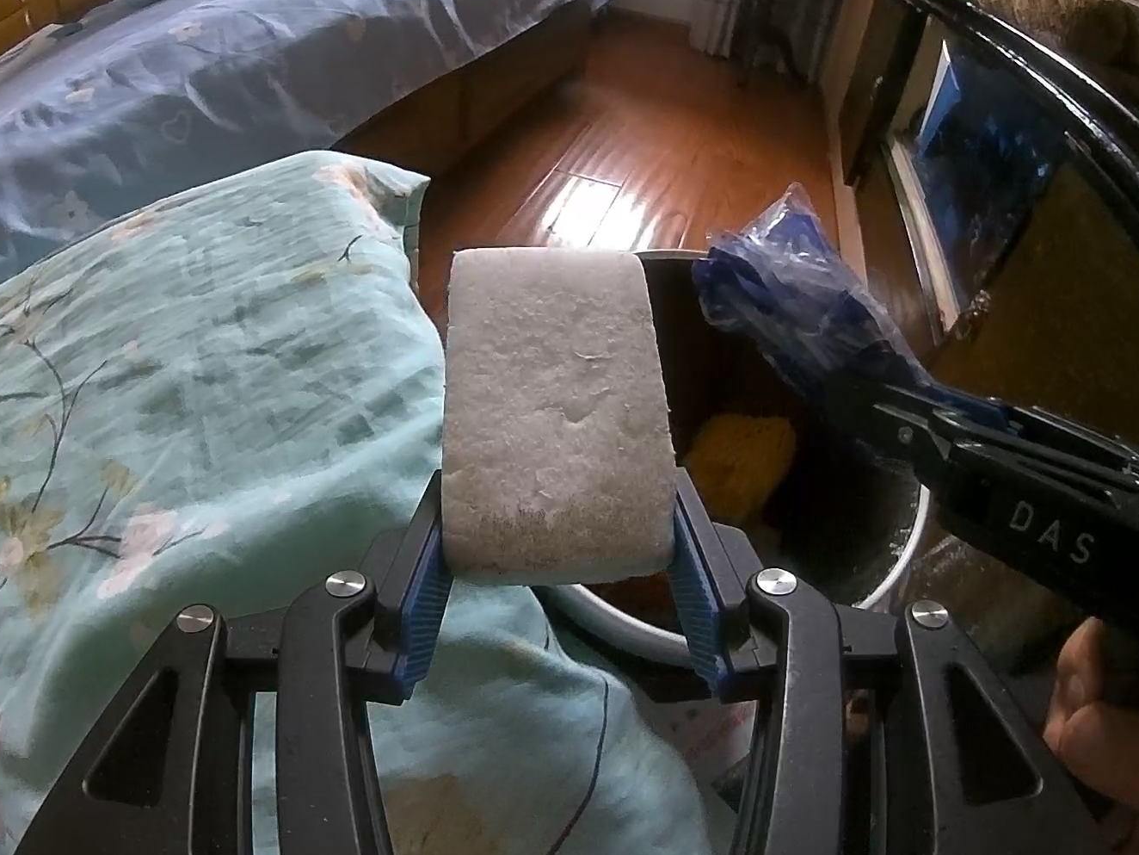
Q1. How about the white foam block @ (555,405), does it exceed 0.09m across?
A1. no

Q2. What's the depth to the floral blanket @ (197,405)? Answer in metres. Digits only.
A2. 0.170

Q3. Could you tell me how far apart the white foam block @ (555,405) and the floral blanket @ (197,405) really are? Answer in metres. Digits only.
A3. 0.156

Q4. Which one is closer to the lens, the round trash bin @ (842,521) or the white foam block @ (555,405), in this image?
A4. white foam block

